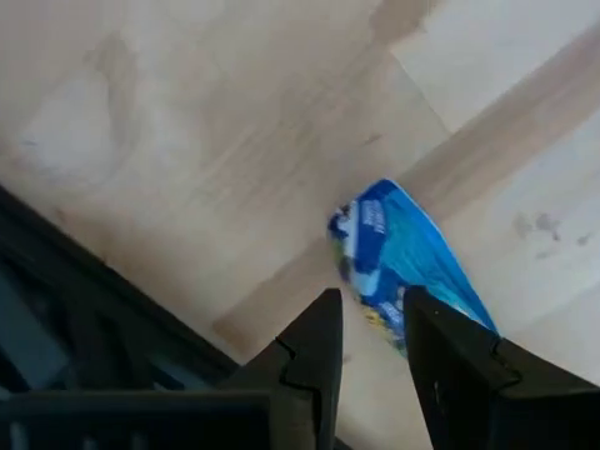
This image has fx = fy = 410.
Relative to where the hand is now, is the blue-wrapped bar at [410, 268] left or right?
right

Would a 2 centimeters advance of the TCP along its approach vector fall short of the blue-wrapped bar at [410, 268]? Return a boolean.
true

